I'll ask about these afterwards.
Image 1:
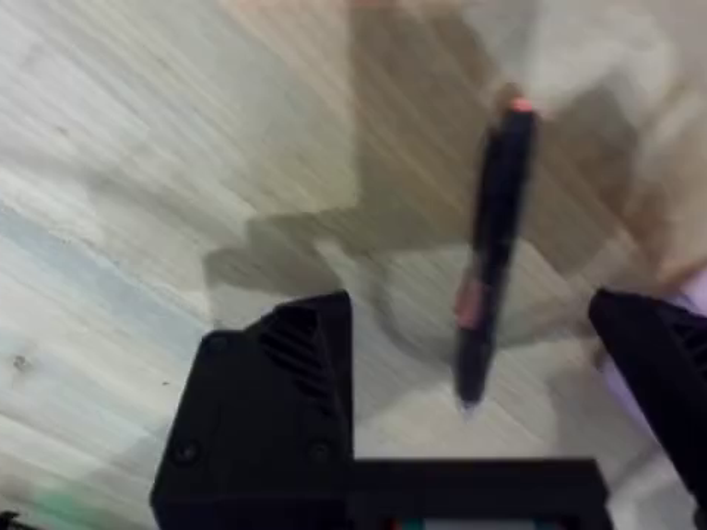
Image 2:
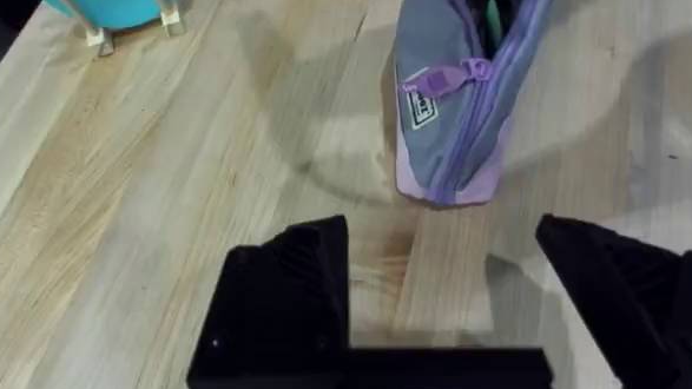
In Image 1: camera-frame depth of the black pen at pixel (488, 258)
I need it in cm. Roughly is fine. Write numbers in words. Twenty centimetres.
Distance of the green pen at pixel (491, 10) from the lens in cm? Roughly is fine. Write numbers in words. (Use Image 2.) Thirty-three centimetres.
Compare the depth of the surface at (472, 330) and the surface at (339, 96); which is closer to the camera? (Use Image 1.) The surface at (339, 96).
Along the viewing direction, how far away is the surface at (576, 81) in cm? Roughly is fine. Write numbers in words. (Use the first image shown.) Eighteen centimetres.
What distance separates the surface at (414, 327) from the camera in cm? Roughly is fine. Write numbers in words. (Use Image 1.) Twenty-two centimetres.
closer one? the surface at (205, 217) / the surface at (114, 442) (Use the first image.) The surface at (205, 217).
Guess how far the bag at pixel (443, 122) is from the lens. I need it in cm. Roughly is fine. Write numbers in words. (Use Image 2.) Twenty-seven centimetres.
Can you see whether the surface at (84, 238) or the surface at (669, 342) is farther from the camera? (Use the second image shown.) The surface at (84, 238).
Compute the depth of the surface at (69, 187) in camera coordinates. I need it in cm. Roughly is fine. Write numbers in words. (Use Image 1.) Seventeen centimetres.
